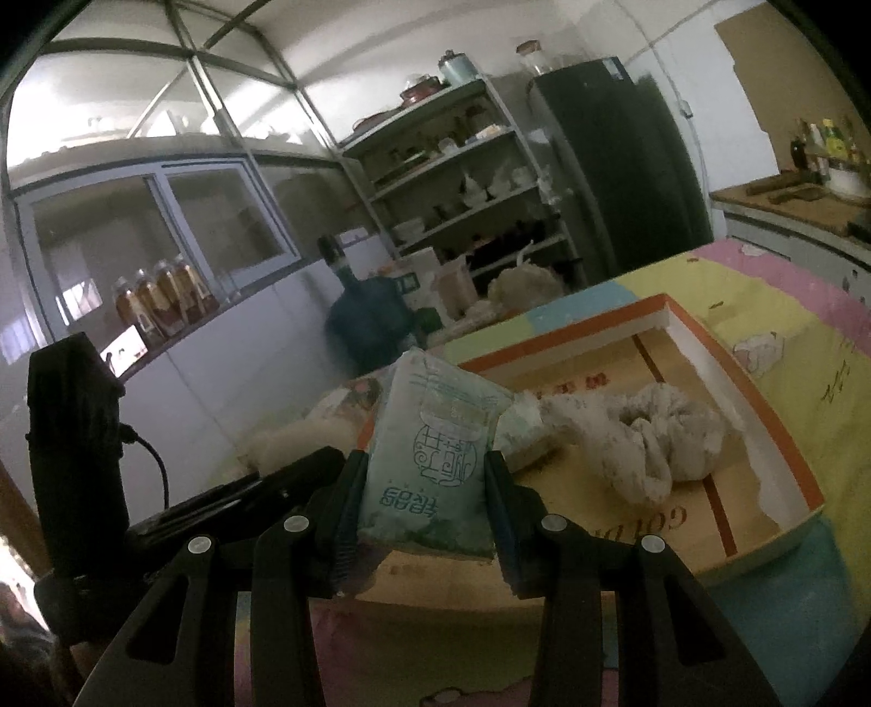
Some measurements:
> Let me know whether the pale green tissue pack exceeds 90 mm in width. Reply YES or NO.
NO
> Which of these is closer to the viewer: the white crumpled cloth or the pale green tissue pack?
the pale green tissue pack
